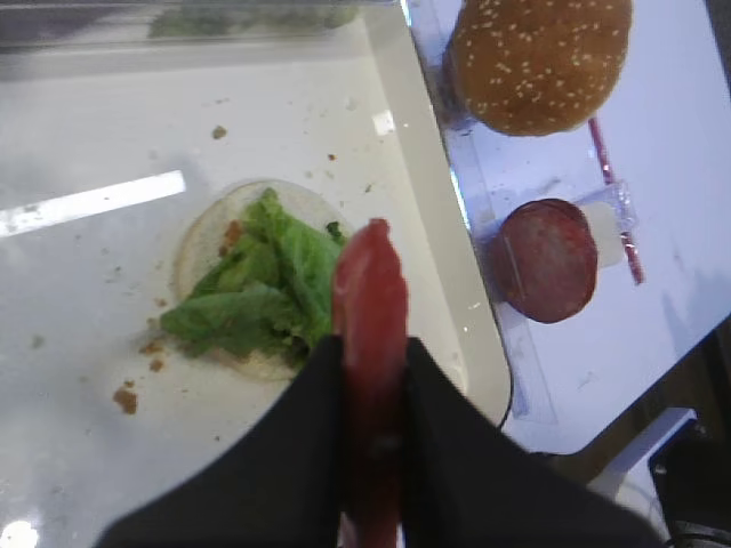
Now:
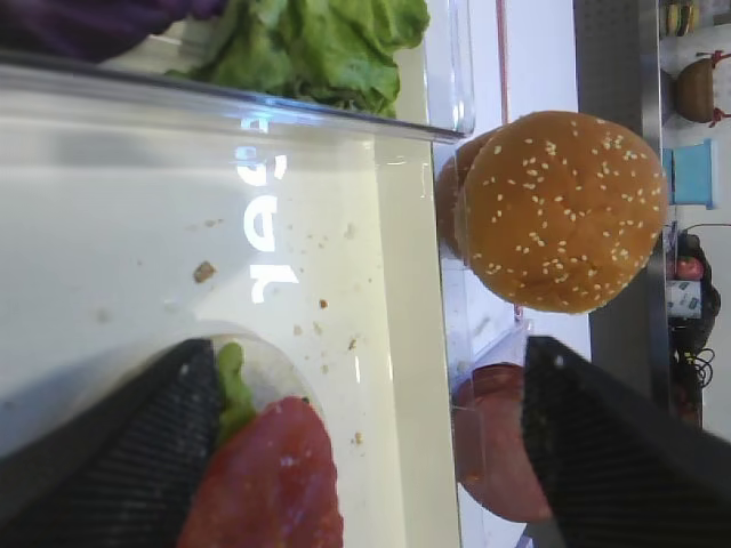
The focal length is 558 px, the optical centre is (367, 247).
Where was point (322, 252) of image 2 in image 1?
[324, 120]
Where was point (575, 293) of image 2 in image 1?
[554, 107]
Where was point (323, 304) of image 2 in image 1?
[332, 157]
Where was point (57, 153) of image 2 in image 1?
[107, 67]
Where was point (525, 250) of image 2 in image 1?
[498, 81]
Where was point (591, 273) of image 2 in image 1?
[559, 83]
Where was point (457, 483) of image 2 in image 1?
[496, 296]
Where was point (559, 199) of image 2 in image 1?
[513, 27]
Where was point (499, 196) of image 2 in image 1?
[469, 43]
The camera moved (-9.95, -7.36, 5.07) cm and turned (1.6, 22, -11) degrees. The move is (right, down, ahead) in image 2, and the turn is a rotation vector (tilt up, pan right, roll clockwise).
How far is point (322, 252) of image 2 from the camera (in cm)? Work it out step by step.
Match in image 1: (324, 120)
Lens distortion: small
With the camera's turn undone = (324, 120) rotated by (-1.6, -22, 11) degrees = (120, 96)
Shift in x = 120 - 322 = -202 px
Pixels from centre = 120 - 367 = -247 px
Depth = (focal length * move right - pixels from centre * move ahead) / shift = (558 * (-9.95) - (-247) * 5.07) / (-202) = (-5552.1 - (-1252.29)) / (-202) = -4299.81 / (-202) = 21.3 cm
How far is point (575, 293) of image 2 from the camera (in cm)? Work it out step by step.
Match in image 1: (554, 107)
Lens distortion: small
With the camera's turn undone = (554, 107) rotated by (-1.6, -22, 11) degrees = (354, 147)
Shift in x = 354 - 575 = -221 px
Pixels from centre = 354 - 367 = -13 px
Depth = (focal length * move right - pixels from centre * move ahead) / shift = (558 * (-9.95) - (-13) * 5.07) / (-221) = (-5552.1 - (-65.91)) / (-221) = -5486.19 / (-221) = 24.8 cm
